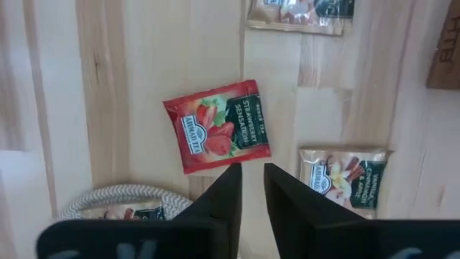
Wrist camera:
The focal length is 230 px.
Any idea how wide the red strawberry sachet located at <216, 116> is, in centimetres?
about 7.3 centimetres

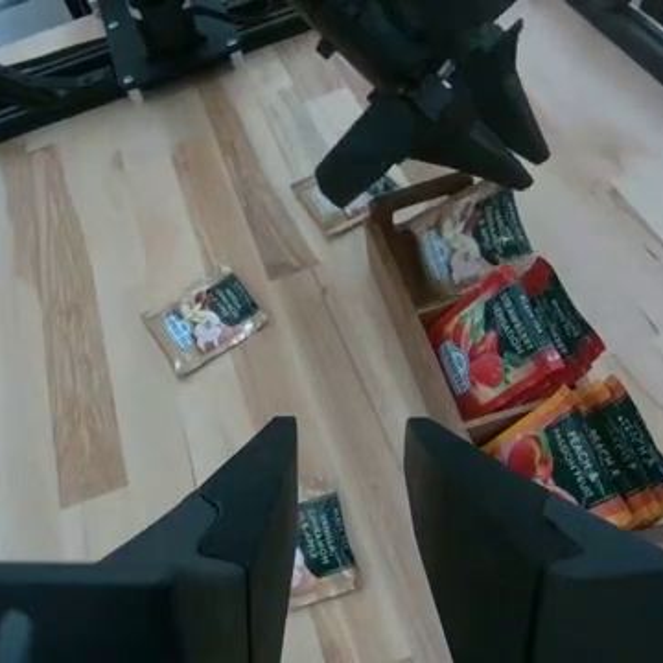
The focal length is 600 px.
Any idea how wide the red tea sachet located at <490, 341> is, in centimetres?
about 6.0 centimetres

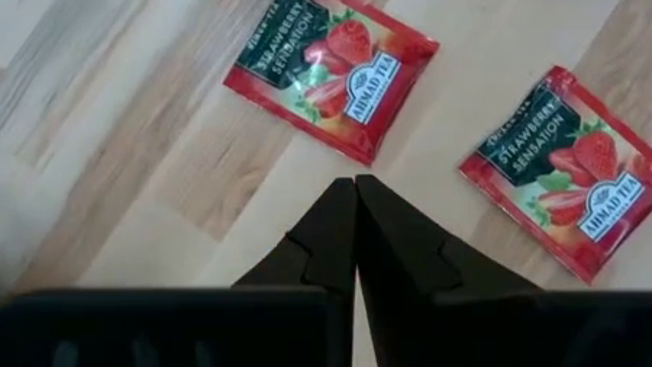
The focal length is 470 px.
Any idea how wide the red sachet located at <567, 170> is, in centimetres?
about 7.2 centimetres

